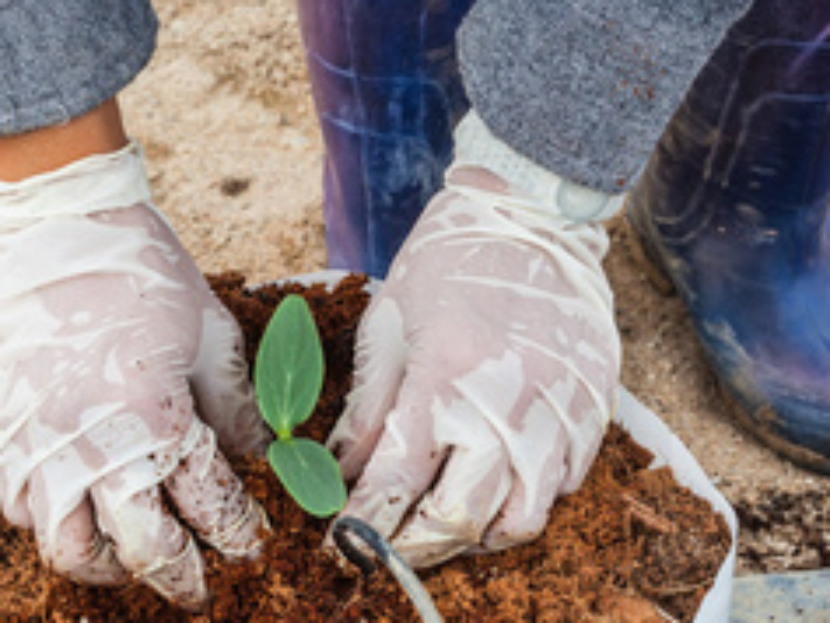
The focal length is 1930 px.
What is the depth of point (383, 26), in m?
1.01
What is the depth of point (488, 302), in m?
0.78
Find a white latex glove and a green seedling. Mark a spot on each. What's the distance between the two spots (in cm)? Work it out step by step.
White latex glove: at (110, 379), depth ≈ 76.6 cm
Green seedling: at (295, 407), depth ≈ 76.4 cm
Offset across the image ≈ 7.4 cm
Depth offset = 76.6 − 76.4 = 0.2 cm
Distance = √(offset across the image² + depth offset²) = √(7.4² + 0.2²) = 7.4 cm
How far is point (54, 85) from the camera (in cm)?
79.5
